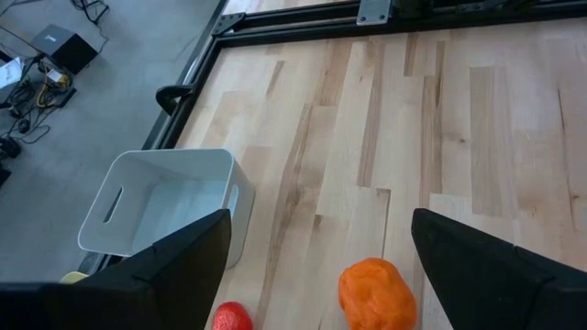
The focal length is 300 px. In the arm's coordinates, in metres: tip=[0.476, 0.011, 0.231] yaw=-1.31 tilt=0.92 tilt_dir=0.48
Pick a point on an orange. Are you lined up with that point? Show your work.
Orange: pixel (376, 297)
Spot straight below the gripper: (368, 291)
Offset right in the image ≈ 0.007 m
Offset up in the image ≈ -0.005 m
Image right, in the arm's axes = (cos(yaw), sin(yaw)) = (cos(-1.31), sin(-1.31)) = (0.258, -0.966)
Image up, in the arm's axes = (-sin(yaw), cos(yaw)) = (0.966, 0.258)
Move = offset right × image right + offset up × image up = 0.007 × (0.258, -0.966) + (-0.005) × (0.966, 0.258) = (-0.003, -0.008) m
Goal = tip + move = (0.476, 0.011) + (-0.003, -0.008) = (0.473, 0.003) m
Length of the move = √((-0.003)² + (-0.008)²) = 0.009 m
Lined up (within 0.02 m)? 0.009 < 0.02, so yes
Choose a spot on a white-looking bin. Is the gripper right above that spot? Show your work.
White-looking bin: pixel (166, 187)
Spot straight below the gripper: (368, 291)
Offset right in the image ≈ -0.294 m
Offset up in the image ≈ 0.174 m
Image right, in the arm's axes = (cos(yaw), sin(yaw)) = (cos(-1.31), sin(-1.31)) = (0.258, -0.966)
Image up, in the arm's axes = (-sin(yaw), cos(yaw)) = (0.966, 0.258)
Move = offset right × image right + offset up × image up = -0.294 × (0.258, -0.966) + 0.174 × (0.966, 0.258) = (0.092, 0.329) m
Goal = tip + move = (0.476, 0.011) + (0.092, 0.329) = (0.568, 0.340) m
Length of the move = √(0.092² + 0.329²) = 0.342 m
Lined up (within 0.02 m)? 0.342 ≥ 0.02, so no
